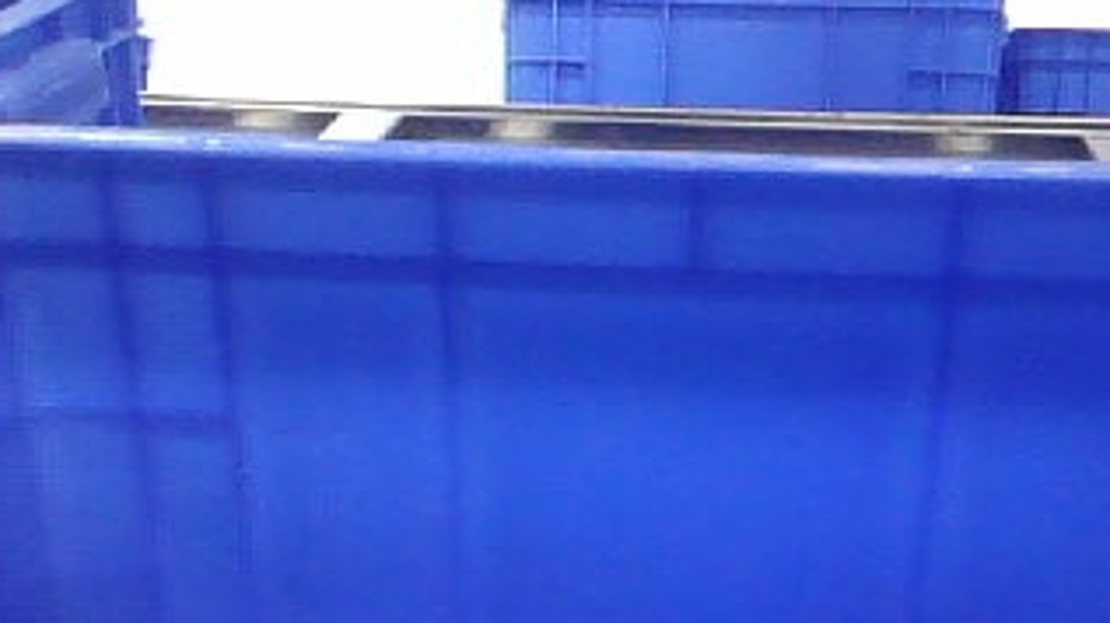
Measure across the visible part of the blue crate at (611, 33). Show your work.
Actual size: about 42.7 cm
Opposite edges: (504, 31), (1004, 44)
Size in the image = sqrt((1004 - 504)^2 + (44 - 31)^2) = 500 px
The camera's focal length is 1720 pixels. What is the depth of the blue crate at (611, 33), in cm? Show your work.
Distance = focal length * actual size / size in the image = 1720 * 42.7 / 500 = 146.9 cm
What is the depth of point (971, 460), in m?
0.490
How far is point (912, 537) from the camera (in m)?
0.503
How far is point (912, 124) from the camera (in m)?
1.150
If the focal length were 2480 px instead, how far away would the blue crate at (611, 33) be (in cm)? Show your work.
Distance = focal length * actual size / size in the image = 2480 * 42.7 / 500 = 211.8 cm
